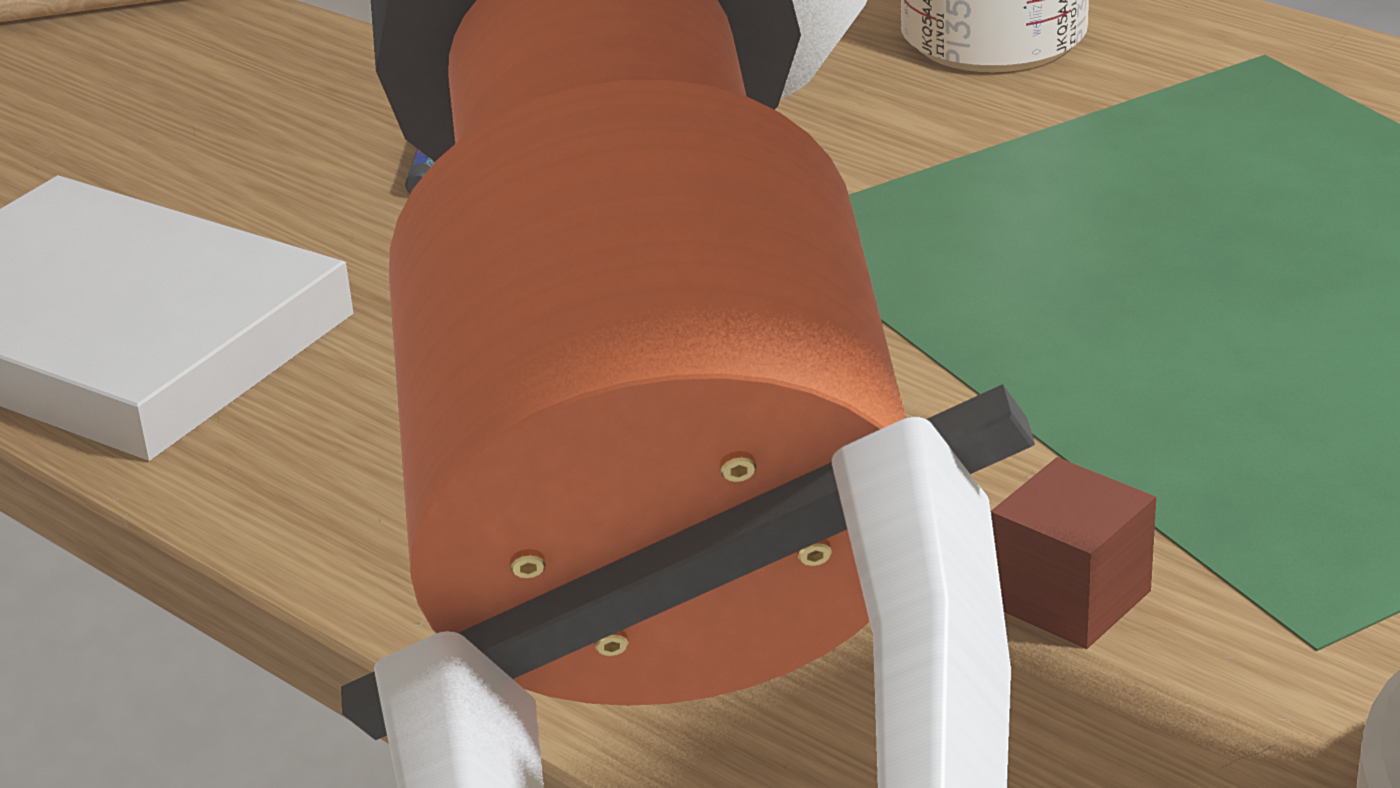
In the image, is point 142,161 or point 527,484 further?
point 142,161

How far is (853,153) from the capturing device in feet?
3.091

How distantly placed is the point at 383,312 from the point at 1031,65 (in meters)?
0.293

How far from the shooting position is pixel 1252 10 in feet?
3.379

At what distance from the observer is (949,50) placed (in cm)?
98.9

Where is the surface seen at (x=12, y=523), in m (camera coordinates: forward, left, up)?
(1.989, 0.549, -0.103)

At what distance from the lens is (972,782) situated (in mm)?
307

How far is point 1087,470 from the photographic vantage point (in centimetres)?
70.3

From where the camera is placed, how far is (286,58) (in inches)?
40.93

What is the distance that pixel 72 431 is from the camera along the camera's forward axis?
31.72 inches

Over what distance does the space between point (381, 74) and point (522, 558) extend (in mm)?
114

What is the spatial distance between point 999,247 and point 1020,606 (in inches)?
8.23

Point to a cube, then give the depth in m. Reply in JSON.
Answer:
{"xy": [1073, 551], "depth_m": 0.674}

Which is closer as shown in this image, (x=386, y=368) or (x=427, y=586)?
(x=427, y=586)

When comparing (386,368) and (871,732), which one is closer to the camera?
(871,732)

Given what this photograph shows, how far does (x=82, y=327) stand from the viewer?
0.820 m

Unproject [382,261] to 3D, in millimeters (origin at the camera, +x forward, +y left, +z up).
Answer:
(891, 114, 47)

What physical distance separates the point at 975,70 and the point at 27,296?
0.383m
